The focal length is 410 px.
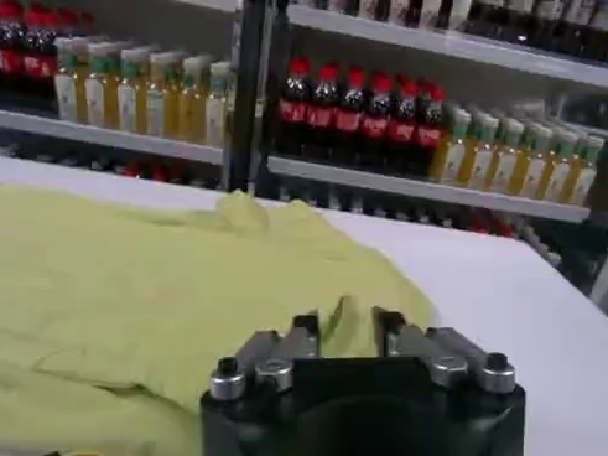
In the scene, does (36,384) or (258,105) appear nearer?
(36,384)

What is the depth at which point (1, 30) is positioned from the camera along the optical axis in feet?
3.364

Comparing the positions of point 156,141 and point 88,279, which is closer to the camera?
point 88,279

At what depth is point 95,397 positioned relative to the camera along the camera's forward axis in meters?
0.235

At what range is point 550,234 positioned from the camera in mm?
1240

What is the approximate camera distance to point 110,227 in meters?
0.433

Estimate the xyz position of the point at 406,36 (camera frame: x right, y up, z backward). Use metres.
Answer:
(0.247, 0.457, -0.969)

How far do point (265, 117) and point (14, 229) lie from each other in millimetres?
734

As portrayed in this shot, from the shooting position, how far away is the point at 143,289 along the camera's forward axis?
1.121 ft

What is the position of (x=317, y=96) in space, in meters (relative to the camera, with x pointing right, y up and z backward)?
(0.036, 0.330, -1.036)

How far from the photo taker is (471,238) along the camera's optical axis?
57.1 centimetres

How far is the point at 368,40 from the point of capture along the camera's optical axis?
1222 millimetres

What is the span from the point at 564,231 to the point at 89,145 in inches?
58.39

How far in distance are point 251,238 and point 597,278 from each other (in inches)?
37.36

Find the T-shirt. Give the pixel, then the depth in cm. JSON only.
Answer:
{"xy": [99, 273], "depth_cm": 35.5}

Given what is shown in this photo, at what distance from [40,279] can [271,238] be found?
216 millimetres

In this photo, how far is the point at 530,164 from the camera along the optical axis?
1040 mm

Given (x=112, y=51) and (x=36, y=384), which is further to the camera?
(x=112, y=51)
